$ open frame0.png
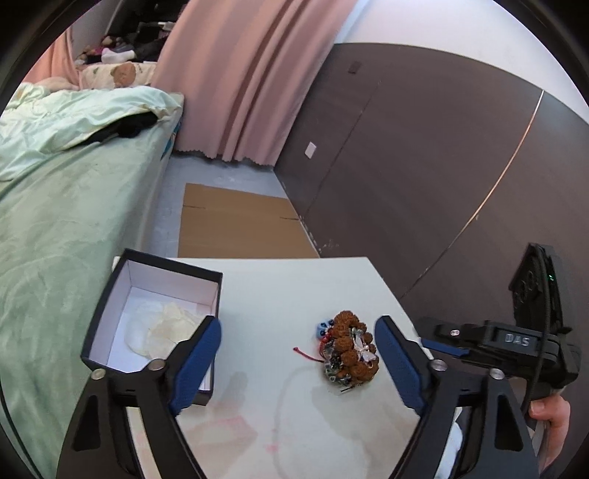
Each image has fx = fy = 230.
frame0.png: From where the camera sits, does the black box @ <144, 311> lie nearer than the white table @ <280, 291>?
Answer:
Yep.
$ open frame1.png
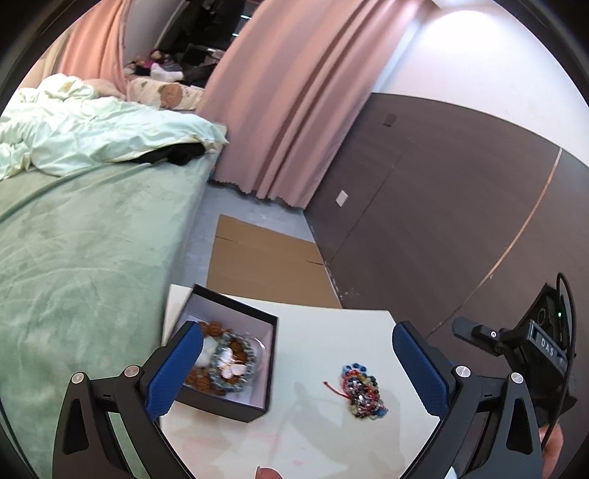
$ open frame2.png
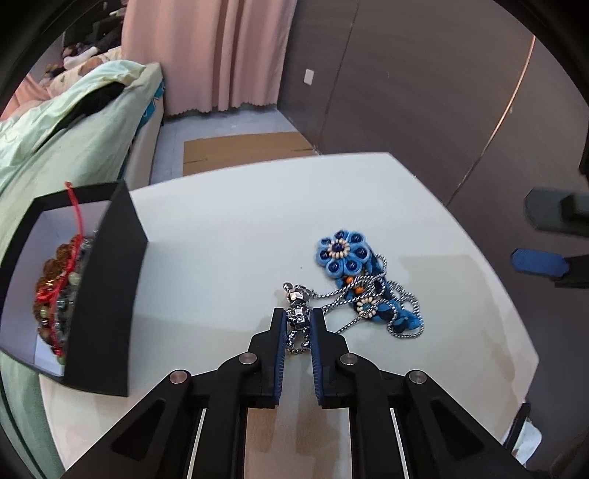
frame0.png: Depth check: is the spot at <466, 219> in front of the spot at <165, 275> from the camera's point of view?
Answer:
Nope.
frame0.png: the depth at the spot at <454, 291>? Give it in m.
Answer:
0.556 meters.
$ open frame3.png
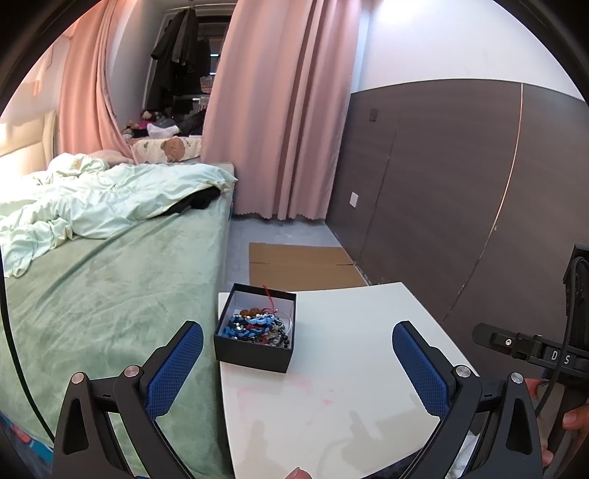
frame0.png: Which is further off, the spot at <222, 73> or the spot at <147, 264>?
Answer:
The spot at <222, 73>.
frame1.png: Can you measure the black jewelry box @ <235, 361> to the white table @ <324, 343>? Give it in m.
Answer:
0.152 meters.
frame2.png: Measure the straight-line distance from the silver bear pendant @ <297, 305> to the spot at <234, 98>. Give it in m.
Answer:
1.538 meters.
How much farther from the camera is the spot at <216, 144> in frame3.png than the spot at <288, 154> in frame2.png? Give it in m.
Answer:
0.385 meters.
